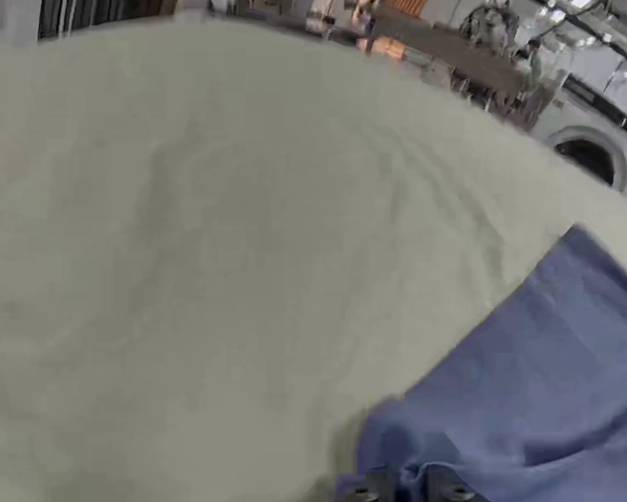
how much further back is point (498, 48) compared to point (398, 85)
(Unit: metres) Answer: 0.61 meters
how about point (212, 49), is it farther than 0.25 meters from the camera Answer: yes
Checking: how far is point (484, 26) from point (475, 48), in metres? Answer: 0.17 meters
Which of these two is further from the camera: point (526, 100), point (545, 235)? Answer: point (526, 100)
need distance point (498, 48) to point (398, 85)
(Unit: metres) Answer: 1.06 meters
Give the depth of point (484, 26) relative to the camera. (Unit: metres) Answer: 1.35 meters
Find the depth of point (475, 48). (Unit: metres) Answer: 1.33 meters
